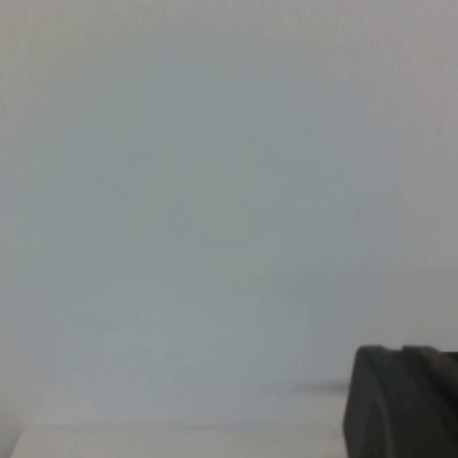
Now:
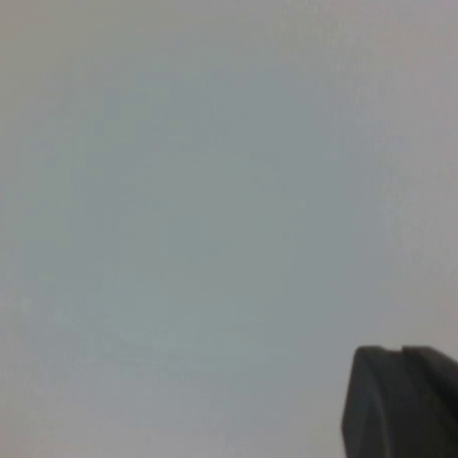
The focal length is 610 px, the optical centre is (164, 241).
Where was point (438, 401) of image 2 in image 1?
on the gripper
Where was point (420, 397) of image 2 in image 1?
on the gripper
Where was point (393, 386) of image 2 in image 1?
on the gripper
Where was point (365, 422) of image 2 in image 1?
on the gripper
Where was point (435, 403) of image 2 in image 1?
on the gripper
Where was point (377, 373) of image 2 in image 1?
on the gripper
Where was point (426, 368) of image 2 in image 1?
on the gripper
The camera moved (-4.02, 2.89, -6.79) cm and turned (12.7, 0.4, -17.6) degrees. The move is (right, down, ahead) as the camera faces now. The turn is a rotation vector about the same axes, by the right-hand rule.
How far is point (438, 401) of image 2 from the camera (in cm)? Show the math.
Same point in image 1: it moves with the camera, so can't triangulate
Depth: about 9.0 cm
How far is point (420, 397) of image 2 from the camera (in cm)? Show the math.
Same point in image 1: it moves with the camera, so can't triangulate
Depth: about 8.9 cm
